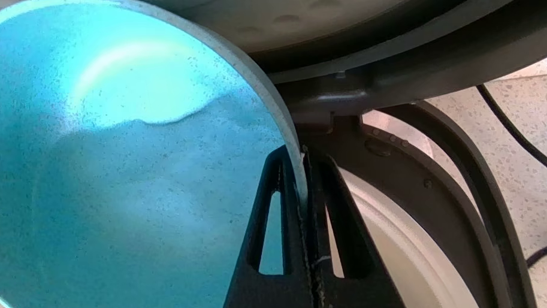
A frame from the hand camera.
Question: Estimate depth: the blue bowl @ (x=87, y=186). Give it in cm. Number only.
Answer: 15.6

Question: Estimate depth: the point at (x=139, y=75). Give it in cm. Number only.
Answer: 14.4

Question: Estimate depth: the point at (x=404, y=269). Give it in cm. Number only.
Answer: 17.2

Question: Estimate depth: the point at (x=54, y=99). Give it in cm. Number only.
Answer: 14.4

